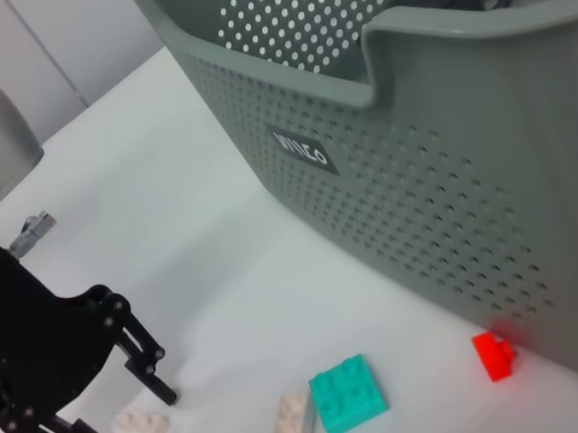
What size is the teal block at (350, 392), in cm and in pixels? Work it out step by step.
Physical span ≈ 3.2 cm
Edge pixels: (318, 410), (374, 380)
Span in pixels = √((374 - 318)² + (410 - 380)²) = 64 px
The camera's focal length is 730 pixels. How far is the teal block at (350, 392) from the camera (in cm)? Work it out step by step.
Distance = focal length · physical span / span in pixels = 730 · 3.2 / 64 = 36.5 cm
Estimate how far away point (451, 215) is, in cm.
28.3
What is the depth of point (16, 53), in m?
0.831
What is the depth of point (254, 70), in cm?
31.9
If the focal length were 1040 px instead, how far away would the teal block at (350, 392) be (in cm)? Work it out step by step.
Distance = focal length · physical span / span in pixels = 1040 · 3.2 / 64 = 52.0 cm
